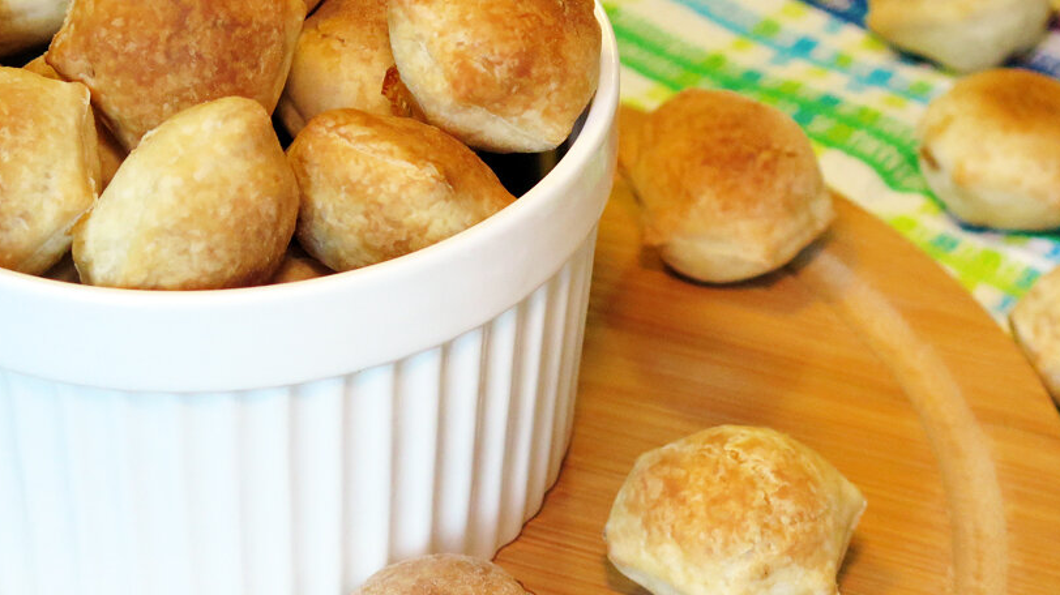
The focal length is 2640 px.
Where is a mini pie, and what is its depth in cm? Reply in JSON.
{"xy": [734, 525], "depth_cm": 44.3}
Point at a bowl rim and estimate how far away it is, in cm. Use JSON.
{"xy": [216, 312], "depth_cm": 39.8}
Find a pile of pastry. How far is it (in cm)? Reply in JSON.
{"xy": [195, 75], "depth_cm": 42.0}
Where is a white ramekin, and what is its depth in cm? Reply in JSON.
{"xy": [204, 389], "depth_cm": 40.7}
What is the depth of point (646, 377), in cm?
51.5
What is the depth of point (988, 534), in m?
0.48
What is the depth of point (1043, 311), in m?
0.54
